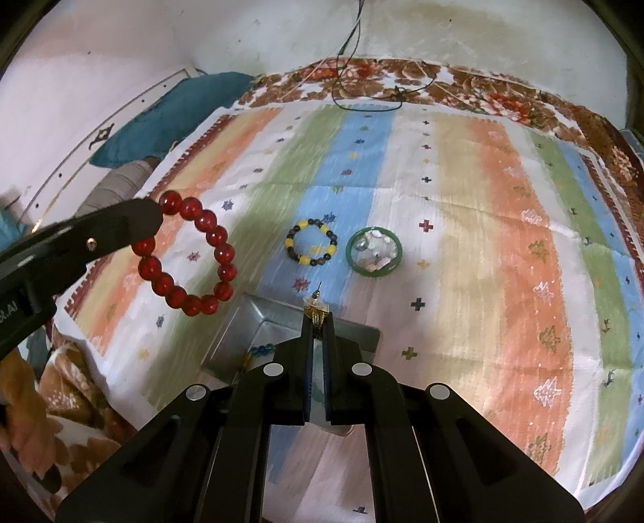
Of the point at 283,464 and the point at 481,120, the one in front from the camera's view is the point at 283,464.
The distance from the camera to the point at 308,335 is four inches.
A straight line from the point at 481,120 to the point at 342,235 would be twenty-two inches long.
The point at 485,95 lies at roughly twenty-one inches from the camera.
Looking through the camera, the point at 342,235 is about thirteen inches away.
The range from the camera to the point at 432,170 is fifteen inches.
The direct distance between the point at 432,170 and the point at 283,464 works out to nineteen inches.
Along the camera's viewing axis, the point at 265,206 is sixteen inches out.
